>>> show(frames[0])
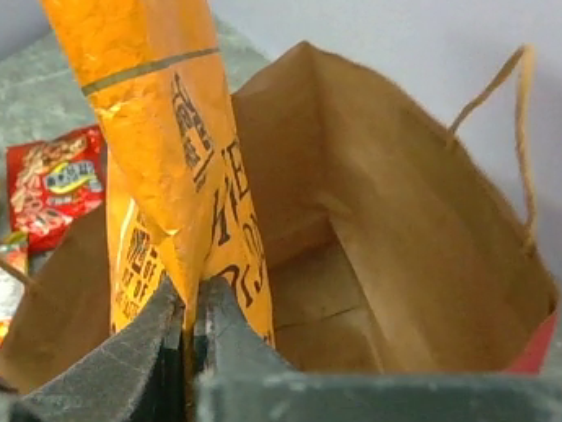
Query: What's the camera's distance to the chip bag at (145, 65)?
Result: Somewhere near 0.104 meters.
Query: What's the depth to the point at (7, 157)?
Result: Looks like 0.676 meters.
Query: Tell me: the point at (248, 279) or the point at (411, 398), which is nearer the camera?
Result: The point at (411, 398) is closer.
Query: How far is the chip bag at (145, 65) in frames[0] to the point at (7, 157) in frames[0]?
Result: I'd say 0.636 meters.
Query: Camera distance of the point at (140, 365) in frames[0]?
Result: 0.087 meters or so.
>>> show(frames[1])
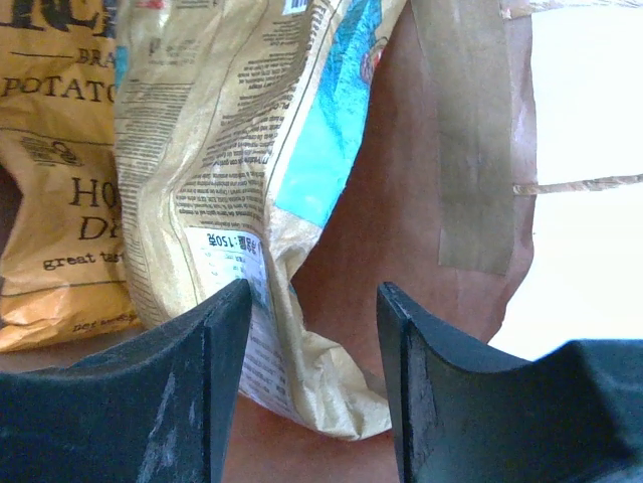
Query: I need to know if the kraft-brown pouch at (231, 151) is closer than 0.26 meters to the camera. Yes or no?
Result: yes
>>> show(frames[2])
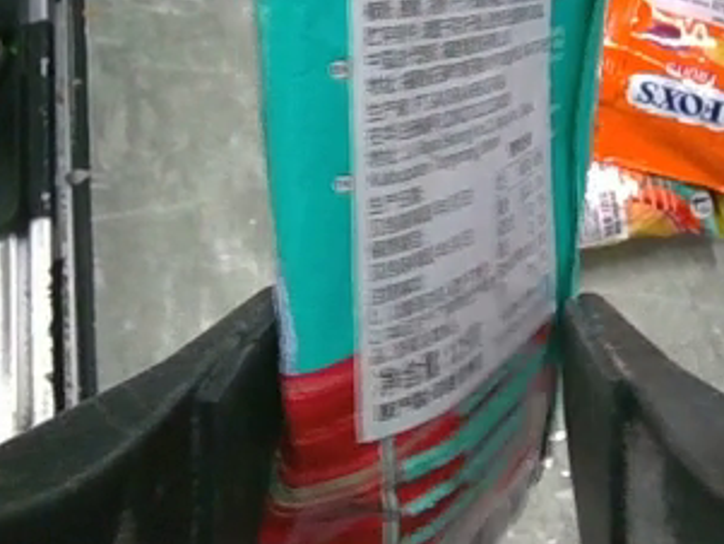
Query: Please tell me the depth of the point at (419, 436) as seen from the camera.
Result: Around 0.126 meters.
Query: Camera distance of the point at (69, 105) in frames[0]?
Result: Close to 0.736 meters.
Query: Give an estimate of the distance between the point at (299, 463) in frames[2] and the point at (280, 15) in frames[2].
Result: About 0.055 meters.
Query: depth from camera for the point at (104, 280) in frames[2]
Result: 0.465 meters.
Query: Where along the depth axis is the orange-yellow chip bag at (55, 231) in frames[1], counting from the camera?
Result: Somewhere near 0.216 meters.
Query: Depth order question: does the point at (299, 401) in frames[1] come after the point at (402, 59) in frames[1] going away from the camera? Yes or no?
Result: no
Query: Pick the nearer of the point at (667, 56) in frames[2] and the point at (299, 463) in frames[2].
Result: The closer one is the point at (299, 463) in frames[2].
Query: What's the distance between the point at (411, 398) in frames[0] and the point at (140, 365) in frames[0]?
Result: 0.061 meters
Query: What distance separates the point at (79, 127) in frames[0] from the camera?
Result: Roughly 0.716 meters from the viewpoint.
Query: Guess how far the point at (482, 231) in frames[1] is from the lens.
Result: Roughly 0.187 meters.
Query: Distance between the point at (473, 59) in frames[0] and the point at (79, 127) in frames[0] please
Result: approx 0.431 meters
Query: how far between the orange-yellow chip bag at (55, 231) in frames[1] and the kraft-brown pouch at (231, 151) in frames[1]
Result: About 0.145 meters apart.
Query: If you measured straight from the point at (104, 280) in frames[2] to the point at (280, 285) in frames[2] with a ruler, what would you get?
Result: Looks like 0.374 meters.
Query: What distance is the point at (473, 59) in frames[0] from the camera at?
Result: Estimated at 0.518 meters.
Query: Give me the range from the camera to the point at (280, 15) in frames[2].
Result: 0.096 meters.
